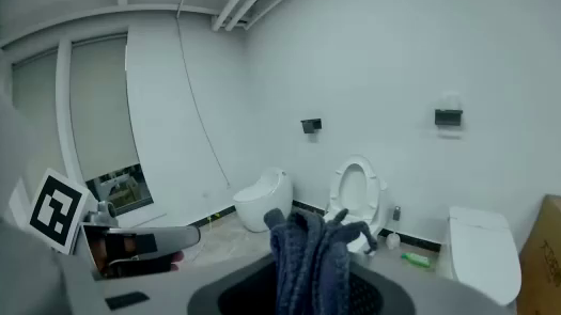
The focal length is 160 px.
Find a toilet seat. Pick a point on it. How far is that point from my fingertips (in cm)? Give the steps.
Where the fingertips would meet: at (291, 247), depth ≈ 10.7 cm
Toilet seat: at (355, 187), depth ≈ 109.1 cm
Ahead = object depth - fingertip depth = 109.1 - 10.7 = 98.4 cm
Right of the fingertips ≈ 37.9 cm
Down from the fingertips ≈ 5.8 cm
Total distance = √(ahead² + right² + down²) = √(98.4² + 37.9² + 5.8²) = 105.6 cm
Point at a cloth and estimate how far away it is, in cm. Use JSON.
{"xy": [310, 250], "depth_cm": 7.9}
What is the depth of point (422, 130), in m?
0.950
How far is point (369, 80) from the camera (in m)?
1.097
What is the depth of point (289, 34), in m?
1.441
